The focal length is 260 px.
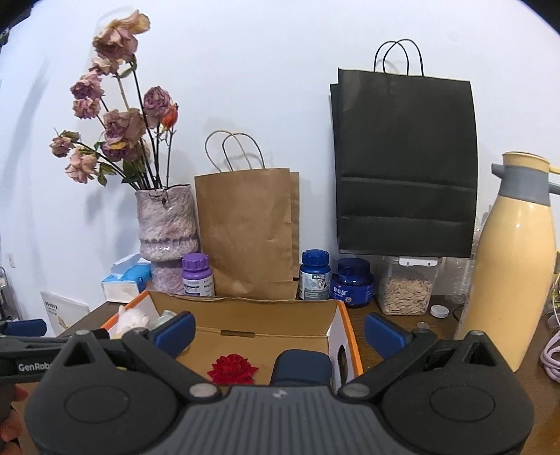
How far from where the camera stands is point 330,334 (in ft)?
1.264

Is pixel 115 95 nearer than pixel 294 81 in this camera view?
No

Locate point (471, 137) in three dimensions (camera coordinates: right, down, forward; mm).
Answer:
(319, -194, 317)

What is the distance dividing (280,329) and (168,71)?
0.634 meters

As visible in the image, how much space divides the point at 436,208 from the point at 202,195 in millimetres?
443

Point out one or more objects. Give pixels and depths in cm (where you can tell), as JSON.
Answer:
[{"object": "tall cream thermos", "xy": [508, 273]}, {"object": "red fabric flower", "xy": [233, 368], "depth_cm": 28.7}, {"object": "seed jar", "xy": [408, 287], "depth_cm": 43.0}, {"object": "black bag", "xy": [406, 165], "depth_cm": 37.1}]

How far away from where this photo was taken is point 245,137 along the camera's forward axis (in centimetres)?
50.7

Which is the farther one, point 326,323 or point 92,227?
point 92,227

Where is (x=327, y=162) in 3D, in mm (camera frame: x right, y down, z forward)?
(93, -181, 495)

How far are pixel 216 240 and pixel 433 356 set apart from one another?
0.480 metres

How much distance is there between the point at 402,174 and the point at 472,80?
0.354 m

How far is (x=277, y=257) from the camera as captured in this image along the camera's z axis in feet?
1.606

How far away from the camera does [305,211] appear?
532mm

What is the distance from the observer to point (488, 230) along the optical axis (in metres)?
0.270

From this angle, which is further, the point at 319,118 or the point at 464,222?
the point at 319,118

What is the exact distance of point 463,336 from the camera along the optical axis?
30.4 centimetres

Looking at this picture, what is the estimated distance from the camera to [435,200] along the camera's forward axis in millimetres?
372

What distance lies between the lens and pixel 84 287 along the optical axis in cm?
73.2
